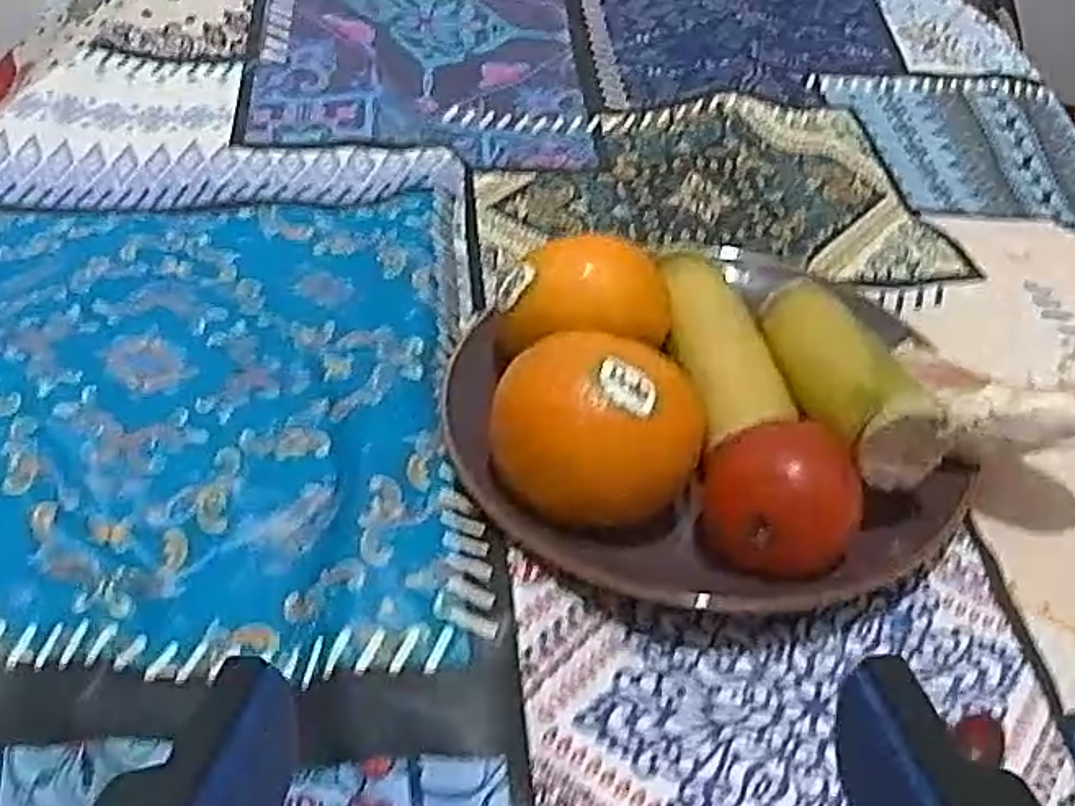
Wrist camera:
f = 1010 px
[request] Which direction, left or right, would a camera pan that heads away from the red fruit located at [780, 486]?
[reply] Left
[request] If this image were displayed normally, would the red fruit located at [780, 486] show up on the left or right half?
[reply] Right
